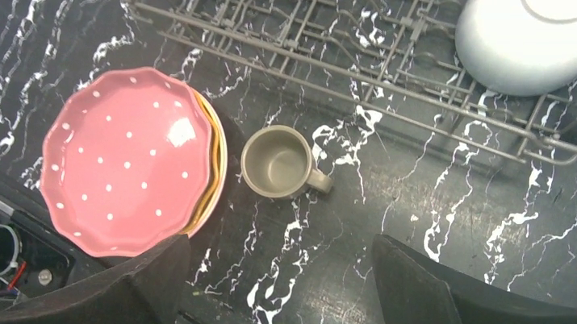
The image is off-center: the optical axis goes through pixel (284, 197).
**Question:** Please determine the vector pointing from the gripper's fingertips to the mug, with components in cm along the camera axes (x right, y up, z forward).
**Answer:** [0.3, 4.3, 21.4]

